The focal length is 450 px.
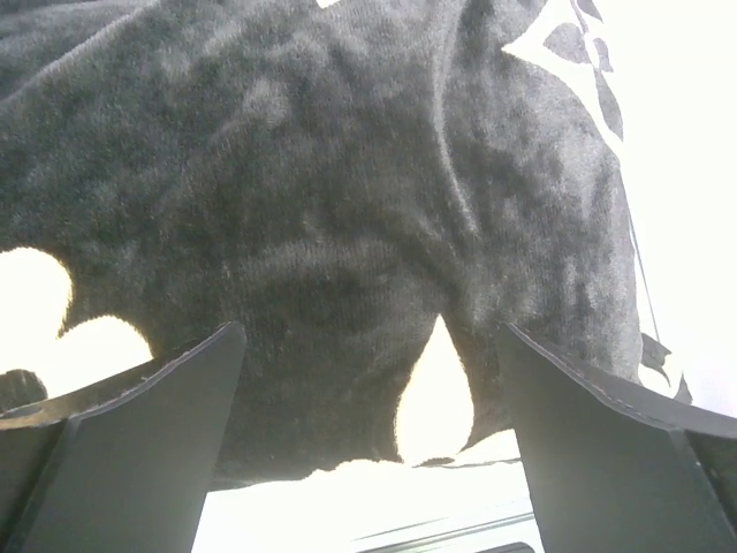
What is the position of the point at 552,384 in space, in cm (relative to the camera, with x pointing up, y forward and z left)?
(-2.6, 10.7, -4.3)

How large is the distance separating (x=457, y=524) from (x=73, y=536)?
35.7 centimetres

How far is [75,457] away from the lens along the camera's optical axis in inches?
2.71

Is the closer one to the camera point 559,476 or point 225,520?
point 559,476

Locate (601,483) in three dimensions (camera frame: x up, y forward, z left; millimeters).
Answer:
(-39, 84, -43)

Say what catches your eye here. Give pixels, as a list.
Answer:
- table (691, 173)

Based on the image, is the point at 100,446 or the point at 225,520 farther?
the point at 225,520

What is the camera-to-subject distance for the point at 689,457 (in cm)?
6.1

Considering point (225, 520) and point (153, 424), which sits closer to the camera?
point (153, 424)

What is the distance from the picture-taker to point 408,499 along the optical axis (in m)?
0.37

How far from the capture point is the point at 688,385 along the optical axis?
42.1 centimetres

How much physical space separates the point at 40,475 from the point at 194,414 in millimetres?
52

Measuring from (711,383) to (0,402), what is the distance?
1.712ft

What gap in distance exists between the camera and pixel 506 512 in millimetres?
376

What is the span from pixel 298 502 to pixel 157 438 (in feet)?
1.00

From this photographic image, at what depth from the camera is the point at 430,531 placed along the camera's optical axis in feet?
1.19

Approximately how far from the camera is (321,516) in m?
0.36

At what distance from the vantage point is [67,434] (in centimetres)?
6.7
